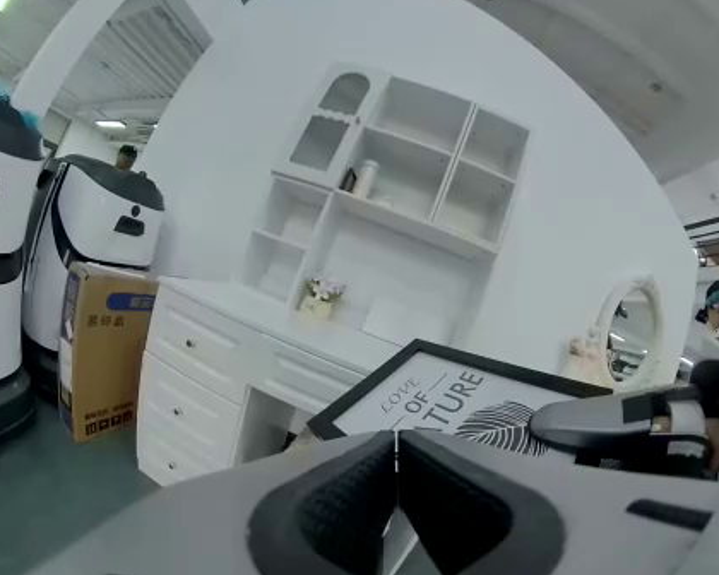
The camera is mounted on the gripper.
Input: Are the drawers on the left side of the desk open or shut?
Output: The drawers on the left side of the desk are shut.
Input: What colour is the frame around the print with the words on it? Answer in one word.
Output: Black
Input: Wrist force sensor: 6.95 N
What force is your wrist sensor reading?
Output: My wrist force sensor is reading 6.95 N.
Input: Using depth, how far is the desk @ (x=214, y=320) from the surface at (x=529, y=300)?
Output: 127.6 cm
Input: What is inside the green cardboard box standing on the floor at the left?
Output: The box is brown, and its contents aren't visible.
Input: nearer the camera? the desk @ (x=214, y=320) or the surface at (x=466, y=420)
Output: The surface at (x=466, y=420)
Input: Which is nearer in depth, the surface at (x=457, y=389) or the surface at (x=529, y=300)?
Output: The surface at (x=457, y=389)
